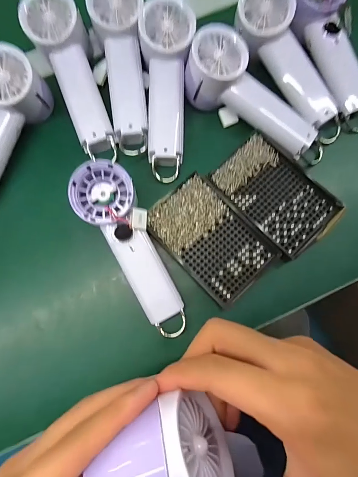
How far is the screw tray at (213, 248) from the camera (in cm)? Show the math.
Endpoints: (165, 196), (252, 283)
Physical size ~ 14.0 cm
Size in pixels = sqrt((252 - 165)**2 + (283 - 196)**2) = 123 px
Focal length ~ 280 px
Depth = focal length * physical size / size in pixels = 280 * 14.0 / 123 = 31.9 cm
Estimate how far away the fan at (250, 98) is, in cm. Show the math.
Endpoints: (197, 31), (298, 157)
Physical size ~ 18.4 cm
Size in pixels = sqrt((298 - 197)**2 + (157 - 31)**2) = 161 px
Depth = focal length * physical size / size in pixels = 280 * 18.4 / 161 = 32.0 cm
